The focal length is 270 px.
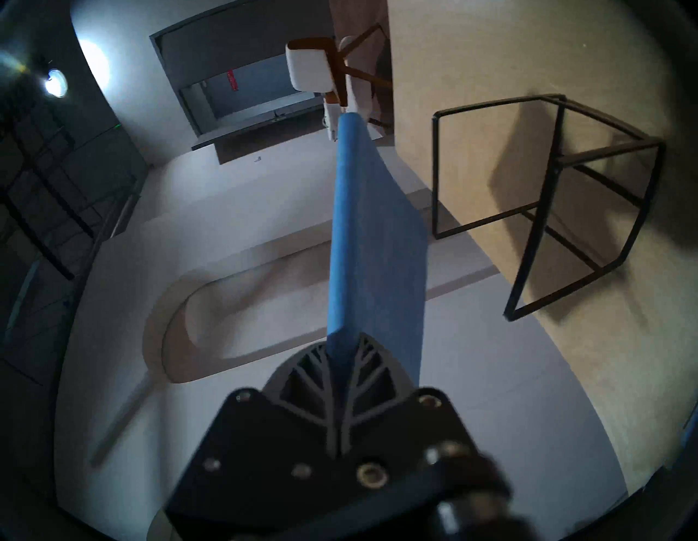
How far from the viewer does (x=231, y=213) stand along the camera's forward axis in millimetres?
2029

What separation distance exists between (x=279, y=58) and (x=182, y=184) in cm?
333.0

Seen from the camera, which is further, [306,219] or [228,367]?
[306,219]

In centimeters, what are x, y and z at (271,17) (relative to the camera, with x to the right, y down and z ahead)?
(-80.3, -287.3, 253.4)

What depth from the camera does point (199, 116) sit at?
4.33m

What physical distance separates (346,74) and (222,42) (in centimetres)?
194.6

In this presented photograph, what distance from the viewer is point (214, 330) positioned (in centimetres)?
163.4

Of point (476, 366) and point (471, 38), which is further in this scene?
point (476, 366)

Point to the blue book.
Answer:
(376, 234)

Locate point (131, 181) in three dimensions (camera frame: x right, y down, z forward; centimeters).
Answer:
(-290.4, -119.7, 325.5)

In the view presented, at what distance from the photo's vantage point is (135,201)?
118.54 inches

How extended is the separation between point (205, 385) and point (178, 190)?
265.2 cm

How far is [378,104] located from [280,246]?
1659 mm

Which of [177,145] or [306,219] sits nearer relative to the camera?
[306,219]

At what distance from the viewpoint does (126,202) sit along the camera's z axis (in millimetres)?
2899

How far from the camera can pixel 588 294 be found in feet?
0.78

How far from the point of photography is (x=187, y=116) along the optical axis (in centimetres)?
318.4

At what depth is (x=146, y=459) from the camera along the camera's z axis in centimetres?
101.1
